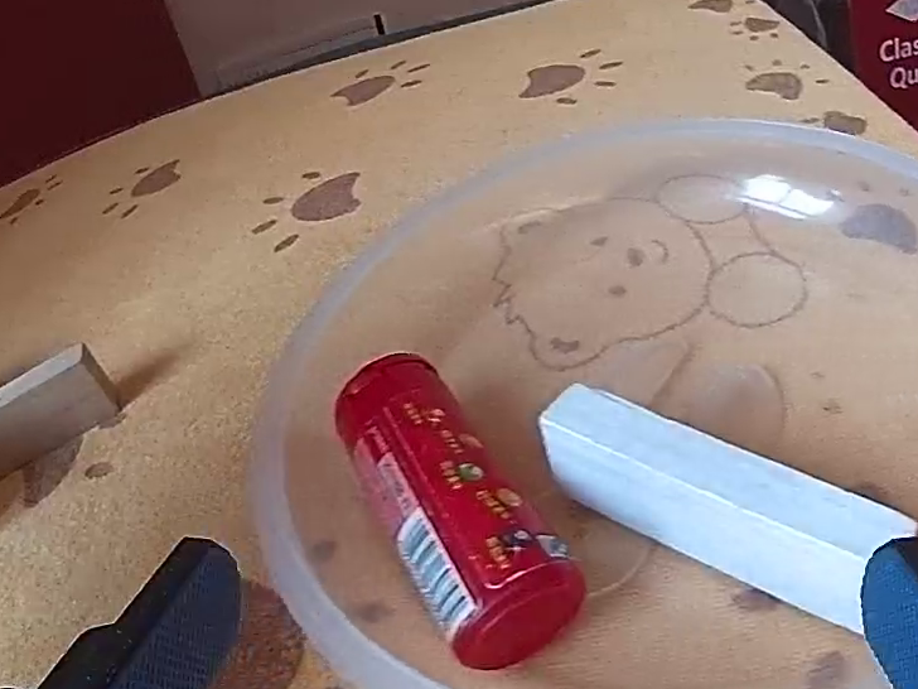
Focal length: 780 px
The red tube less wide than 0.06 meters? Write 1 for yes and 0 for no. 1
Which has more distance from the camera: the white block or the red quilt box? the red quilt box
